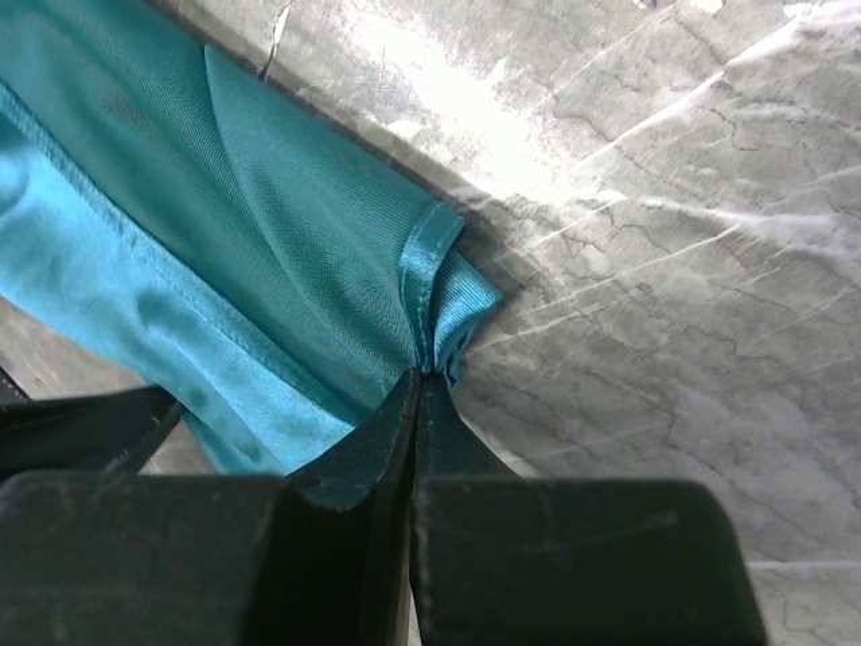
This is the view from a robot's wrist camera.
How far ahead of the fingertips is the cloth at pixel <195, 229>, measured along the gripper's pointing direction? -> about 4 cm
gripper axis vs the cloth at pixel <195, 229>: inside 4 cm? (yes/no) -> no
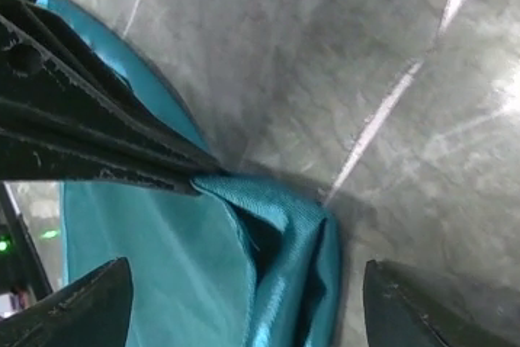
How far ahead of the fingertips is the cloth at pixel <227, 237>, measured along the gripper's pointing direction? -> about 4 cm
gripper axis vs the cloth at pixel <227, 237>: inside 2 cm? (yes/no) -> no
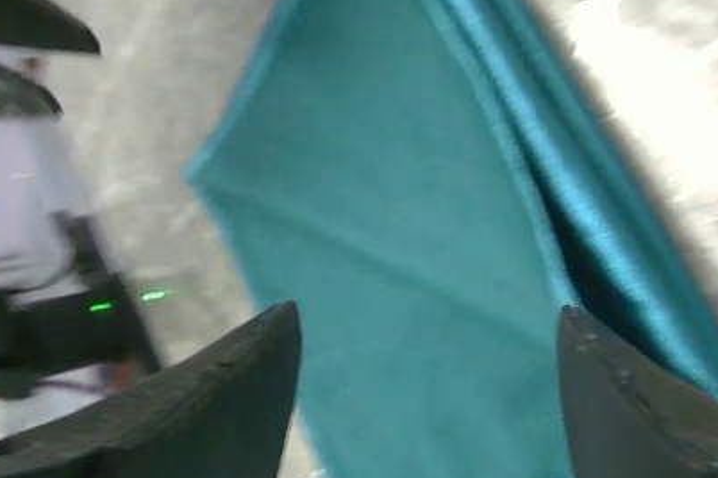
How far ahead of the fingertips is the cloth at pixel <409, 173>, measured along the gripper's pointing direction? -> about 11 cm
